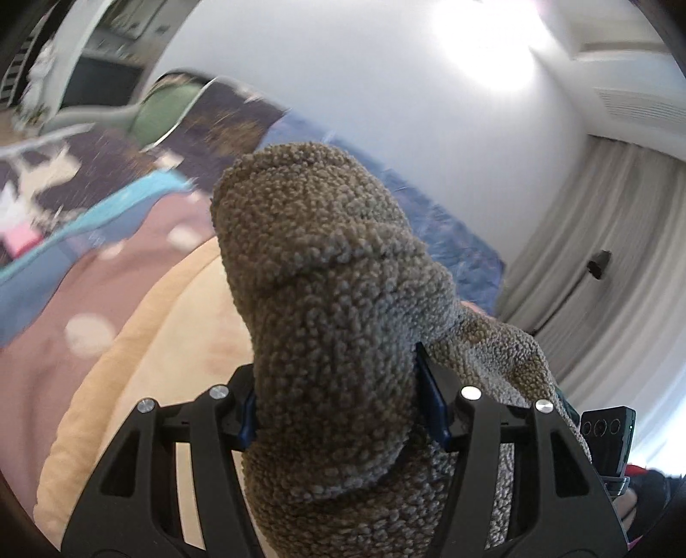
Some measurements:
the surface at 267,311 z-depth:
8 cm.
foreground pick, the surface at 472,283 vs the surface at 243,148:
The surface at 243,148.
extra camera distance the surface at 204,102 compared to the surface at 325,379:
82 cm.
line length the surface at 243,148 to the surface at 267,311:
112 cm.
